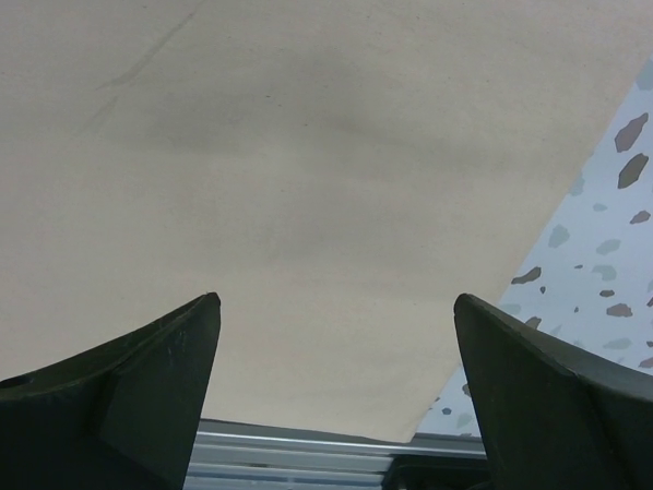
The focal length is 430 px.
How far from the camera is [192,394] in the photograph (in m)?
0.122

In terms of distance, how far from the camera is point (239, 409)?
1.068ft

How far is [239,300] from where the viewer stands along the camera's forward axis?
0.263 meters

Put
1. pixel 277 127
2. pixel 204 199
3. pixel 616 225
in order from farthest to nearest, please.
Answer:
pixel 616 225, pixel 204 199, pixel 277 127

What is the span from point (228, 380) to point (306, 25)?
0.768 feet

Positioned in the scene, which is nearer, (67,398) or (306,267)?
(67,398)

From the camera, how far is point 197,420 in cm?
12.6

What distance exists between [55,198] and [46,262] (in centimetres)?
4.5

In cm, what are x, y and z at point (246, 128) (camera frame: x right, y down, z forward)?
(-3.7, -5.4, 20.2)

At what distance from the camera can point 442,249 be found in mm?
246

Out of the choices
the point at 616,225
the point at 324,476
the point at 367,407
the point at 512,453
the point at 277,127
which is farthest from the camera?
the point at 324,476

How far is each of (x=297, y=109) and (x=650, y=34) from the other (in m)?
0.160

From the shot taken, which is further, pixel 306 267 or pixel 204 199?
pixel 306 267

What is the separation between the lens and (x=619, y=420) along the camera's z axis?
6.0cm

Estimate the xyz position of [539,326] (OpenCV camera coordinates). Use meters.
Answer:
(0.147, 0.057, 0.289)

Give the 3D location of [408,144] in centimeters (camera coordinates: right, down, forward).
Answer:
(4.0, -4.9, 20.9)

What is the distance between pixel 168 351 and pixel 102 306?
18.5 cm

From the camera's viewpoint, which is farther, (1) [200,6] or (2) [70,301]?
(2) [70,301]

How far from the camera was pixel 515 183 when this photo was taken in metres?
0.224

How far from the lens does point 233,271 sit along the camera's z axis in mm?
250

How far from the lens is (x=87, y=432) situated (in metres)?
0.072

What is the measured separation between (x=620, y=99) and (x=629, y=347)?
7.76 inches

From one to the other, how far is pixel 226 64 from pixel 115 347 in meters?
0.135
